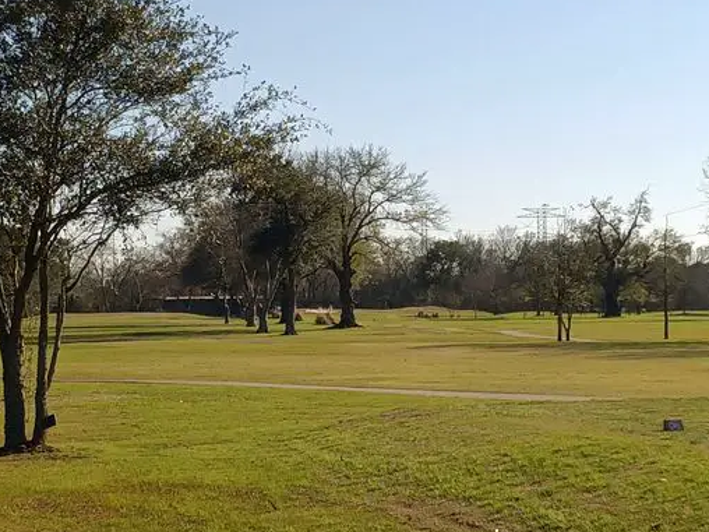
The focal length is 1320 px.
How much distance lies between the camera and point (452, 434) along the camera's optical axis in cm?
2252

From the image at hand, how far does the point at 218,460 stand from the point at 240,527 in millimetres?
4862

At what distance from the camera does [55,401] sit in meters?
34.6

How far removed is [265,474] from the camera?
20635mm

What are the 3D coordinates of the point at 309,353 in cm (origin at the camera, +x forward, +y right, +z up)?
(5758, -199, -382)

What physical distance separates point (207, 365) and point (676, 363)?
17.1 metres

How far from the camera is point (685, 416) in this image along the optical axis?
2442 cm

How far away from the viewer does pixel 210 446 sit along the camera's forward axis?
24255 mm

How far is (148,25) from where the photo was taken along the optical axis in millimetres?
23231

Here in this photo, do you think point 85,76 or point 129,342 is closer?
point 85,76

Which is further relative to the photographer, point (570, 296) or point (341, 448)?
point (570, 296)

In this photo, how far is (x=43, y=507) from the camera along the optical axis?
18.9 m

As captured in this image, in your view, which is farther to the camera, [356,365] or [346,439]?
[356,365]

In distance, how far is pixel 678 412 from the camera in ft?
83.6

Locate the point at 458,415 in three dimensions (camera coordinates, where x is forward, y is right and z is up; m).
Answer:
(25.36, 1.97, -2.84)

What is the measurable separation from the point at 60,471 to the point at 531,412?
30.5 ft

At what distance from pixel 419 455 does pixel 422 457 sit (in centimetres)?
13

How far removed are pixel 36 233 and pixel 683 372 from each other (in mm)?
24887

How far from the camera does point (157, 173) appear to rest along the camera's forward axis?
23.6 meters

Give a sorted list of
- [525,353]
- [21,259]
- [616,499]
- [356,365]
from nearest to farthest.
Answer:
[616,499], [21,259], [356,365], [525,353]

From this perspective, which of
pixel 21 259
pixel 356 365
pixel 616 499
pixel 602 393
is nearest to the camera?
pixel 616 499

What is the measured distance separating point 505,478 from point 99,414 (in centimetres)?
1486

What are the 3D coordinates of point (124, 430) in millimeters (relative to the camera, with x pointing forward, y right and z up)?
(27633, -4825, -3458)
